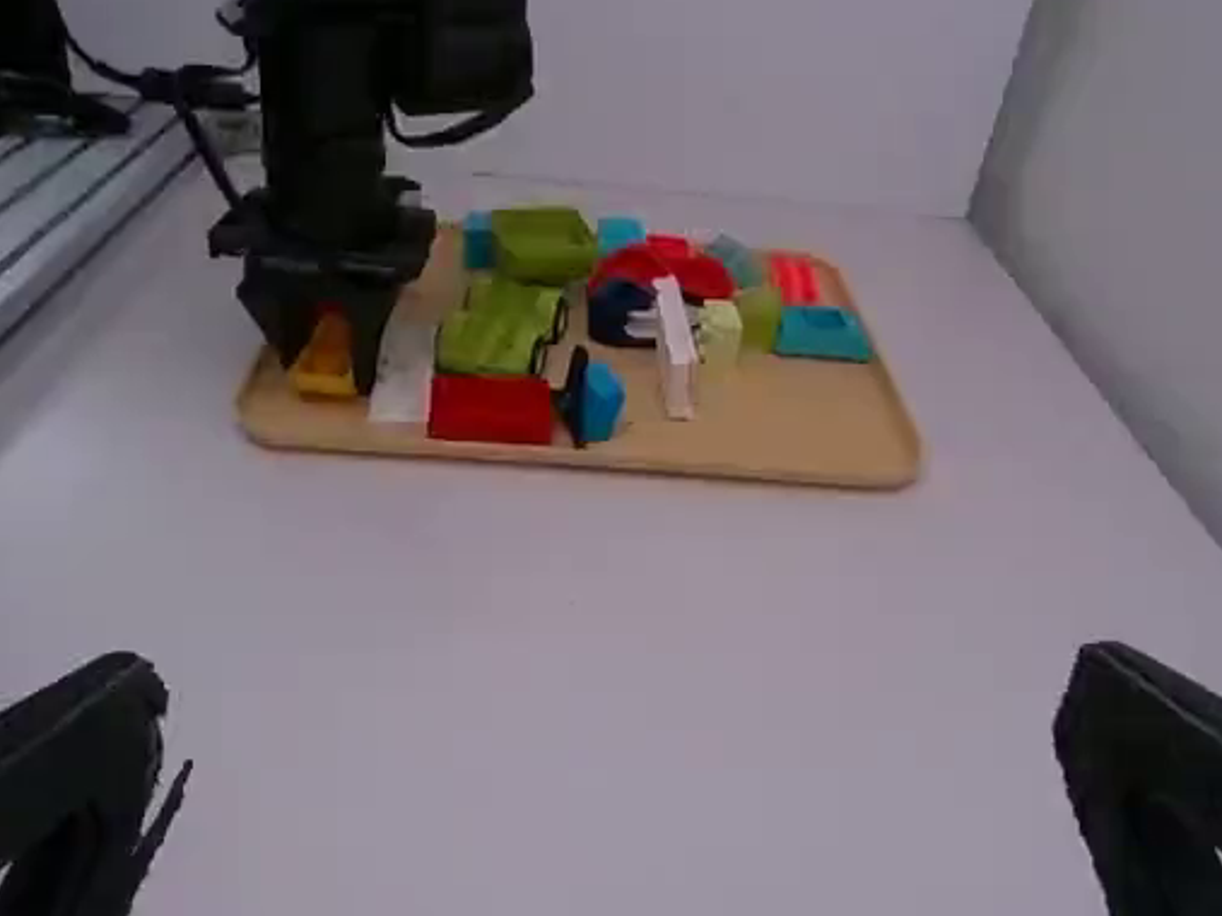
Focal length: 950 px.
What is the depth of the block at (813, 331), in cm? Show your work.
Actual size ≈ 5.8 cm
Endpoints: (778, 328), (867, 337)
Size in pixels = √((867 - 778)² + (337 - 328)²) = 89 px
Depth = focal length × actual size / size in pixels = 950 × 5.8 / 89 = 61.9 cm
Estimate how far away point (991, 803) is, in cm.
35.8
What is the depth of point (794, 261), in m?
0.71
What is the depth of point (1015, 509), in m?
0.51
